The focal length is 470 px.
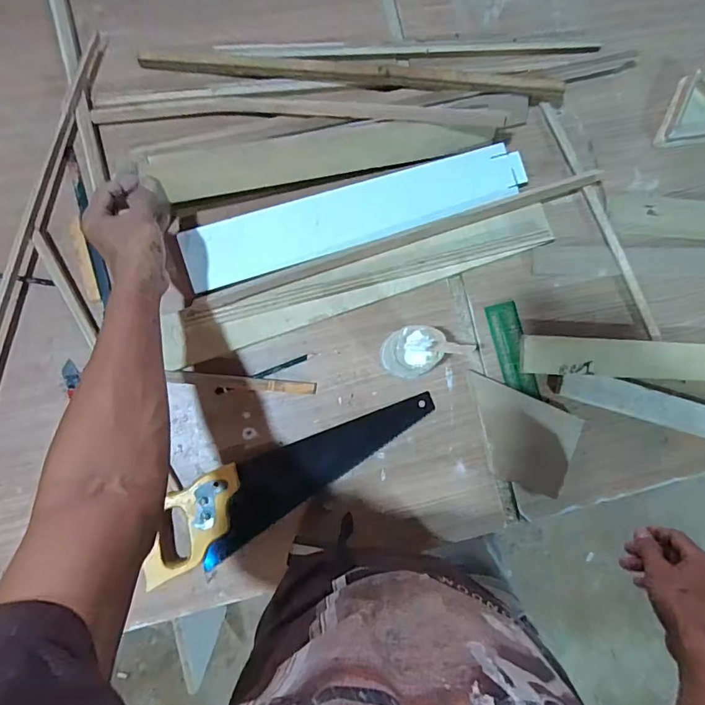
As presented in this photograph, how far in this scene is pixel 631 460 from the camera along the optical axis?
25.76 inches

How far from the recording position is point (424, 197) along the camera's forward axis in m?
0.627

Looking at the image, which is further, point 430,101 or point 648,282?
point 648,282

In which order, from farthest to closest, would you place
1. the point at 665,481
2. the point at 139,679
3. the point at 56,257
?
the point at 139,679 → the point at 665,481 → the point at 56,257

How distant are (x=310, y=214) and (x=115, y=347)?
319 millimetres

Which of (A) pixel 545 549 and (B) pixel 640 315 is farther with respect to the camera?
(A) pixel 545 549

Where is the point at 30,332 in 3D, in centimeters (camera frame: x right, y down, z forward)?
(-41.0, -2.5, 59.4)

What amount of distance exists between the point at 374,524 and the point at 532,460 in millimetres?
228

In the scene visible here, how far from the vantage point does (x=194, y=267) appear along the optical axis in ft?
1.947

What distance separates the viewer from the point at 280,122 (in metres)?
0.612

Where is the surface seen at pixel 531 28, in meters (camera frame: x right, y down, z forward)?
(0.265, -0.478, 0.688)

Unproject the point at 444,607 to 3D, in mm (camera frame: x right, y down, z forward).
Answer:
(70, 195, 357)

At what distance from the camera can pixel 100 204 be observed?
495 millimetres

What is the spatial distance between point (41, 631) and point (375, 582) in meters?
0.250

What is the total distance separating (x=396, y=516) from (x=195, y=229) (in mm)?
457

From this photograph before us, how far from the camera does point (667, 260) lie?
698mm

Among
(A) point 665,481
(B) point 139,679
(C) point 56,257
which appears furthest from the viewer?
(B) point 139,679

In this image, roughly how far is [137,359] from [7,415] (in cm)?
32.3

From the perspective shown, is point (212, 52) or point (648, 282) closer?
point (212, 52)

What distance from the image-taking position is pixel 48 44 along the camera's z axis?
0.632 m

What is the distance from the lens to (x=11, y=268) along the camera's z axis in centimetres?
56.7

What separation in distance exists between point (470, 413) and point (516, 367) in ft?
0.303

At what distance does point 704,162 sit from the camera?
69.1 centimetres
